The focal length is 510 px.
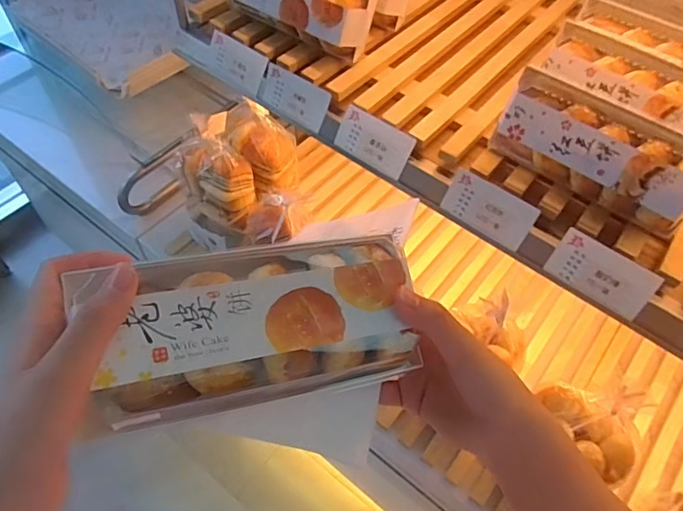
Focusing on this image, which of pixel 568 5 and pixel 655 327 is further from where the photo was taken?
pixel 568 5

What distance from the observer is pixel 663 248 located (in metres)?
0.49

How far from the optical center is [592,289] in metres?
0.48

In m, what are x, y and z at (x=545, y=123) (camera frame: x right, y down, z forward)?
(0.184, -0.120, 0.463)

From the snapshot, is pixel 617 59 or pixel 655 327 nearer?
pixel 655 327

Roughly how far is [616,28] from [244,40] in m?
0.42

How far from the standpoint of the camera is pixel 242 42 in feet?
2.03

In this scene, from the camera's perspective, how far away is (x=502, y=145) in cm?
52.2

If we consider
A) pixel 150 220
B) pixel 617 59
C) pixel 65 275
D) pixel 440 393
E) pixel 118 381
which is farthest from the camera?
pixel 150 220

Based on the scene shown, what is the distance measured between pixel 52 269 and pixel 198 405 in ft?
0.34

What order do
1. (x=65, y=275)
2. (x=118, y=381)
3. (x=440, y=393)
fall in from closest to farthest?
(x=118, y=381)
(x=65, y=275)
(x=440, y=393)

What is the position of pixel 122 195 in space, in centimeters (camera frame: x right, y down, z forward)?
(-38.8, -10.7, 90.6)

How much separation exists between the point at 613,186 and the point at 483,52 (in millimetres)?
285

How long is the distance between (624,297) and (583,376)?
39.1 cm

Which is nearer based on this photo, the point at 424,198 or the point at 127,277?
the point at 127,277

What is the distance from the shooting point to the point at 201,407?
265 mm

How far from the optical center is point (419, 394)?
1.085 feet

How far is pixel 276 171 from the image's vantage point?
0.78 metres

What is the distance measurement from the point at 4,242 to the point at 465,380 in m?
1.77

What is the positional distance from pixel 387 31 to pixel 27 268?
1.54m

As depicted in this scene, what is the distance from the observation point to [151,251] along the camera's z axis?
0.97 metres

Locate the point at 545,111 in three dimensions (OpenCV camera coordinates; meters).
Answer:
(0.183, -0.130, 0.459)

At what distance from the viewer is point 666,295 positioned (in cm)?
47.1
